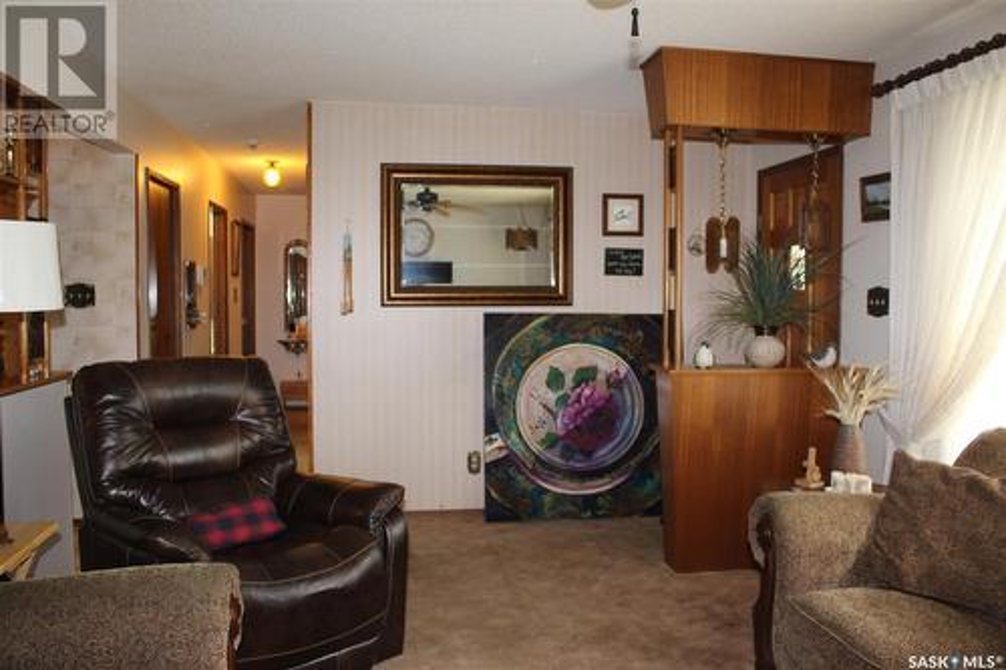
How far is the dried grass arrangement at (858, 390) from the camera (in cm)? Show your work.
Edge pixels: (820, 385), (895, 385)
Real span ~ 30.8 cm
Span in the image = 895 - 820 = 75 px
Focal length ~ 790 px
Depth = focal length * real span / span in the image = 790 * 30.8 / 75 = 324.4 cm
